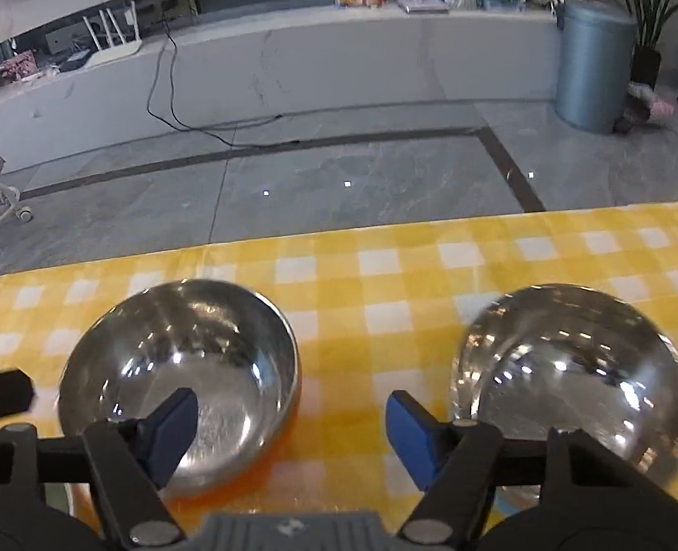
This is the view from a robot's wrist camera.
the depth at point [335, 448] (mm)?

252

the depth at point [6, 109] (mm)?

1300

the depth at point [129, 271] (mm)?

372

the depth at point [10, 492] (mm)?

53

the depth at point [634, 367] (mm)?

208

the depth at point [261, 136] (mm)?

1386

